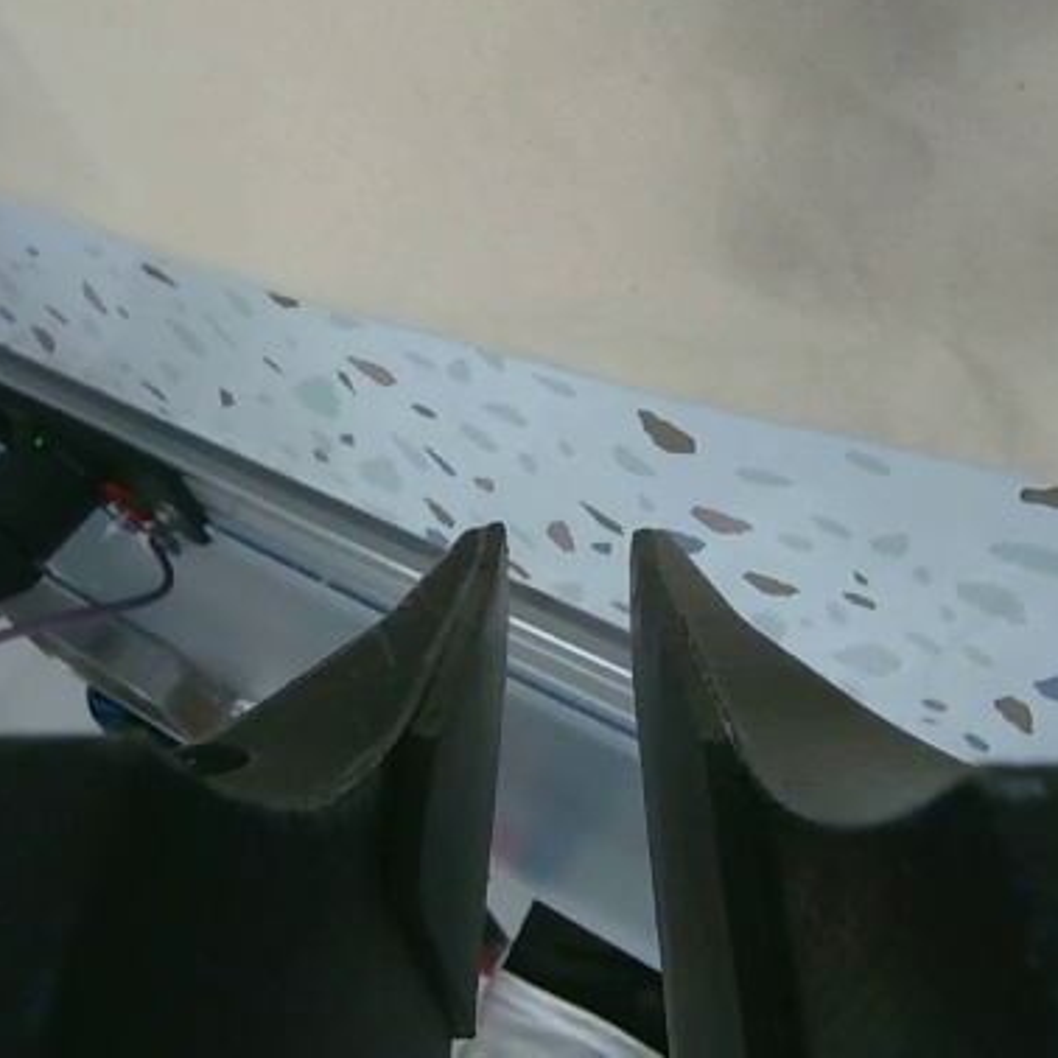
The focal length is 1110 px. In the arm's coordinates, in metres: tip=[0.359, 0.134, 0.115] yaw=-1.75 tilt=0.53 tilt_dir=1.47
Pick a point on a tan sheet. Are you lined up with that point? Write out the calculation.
Tan sheet: at (807, 65)
Going straight down, the gripper lands at: (842, 126)
Offset right in the picture ≈ -0.009 m
Offset up in the picture ≈ 0.011 m
Picture right, in the arm's axes = (cos(yaw), sin(yaw)) = (cos(-1.75), sin(-1.75)) = (-0.178, -0.984)
Picture up, in the arm's axes = (-sin(yaw), cos(yaw)) = (0.984, -0.178)
Move = offset right * picture right + offset up * picture up = -0.009 * (-0.178, -0.984) + 0.011 * (0.984, -0.178) = (0.012, 0.007) m
Target = tip + move = (0.359, 0.134) + (0.012, 0.007) = (0.371, 0.141) m
Length of the move = sqrt(0.012^2 + 0.007^2) = 0.014 m
Lined up (within 0.02 m)? 0.014 < 0.02, so yes
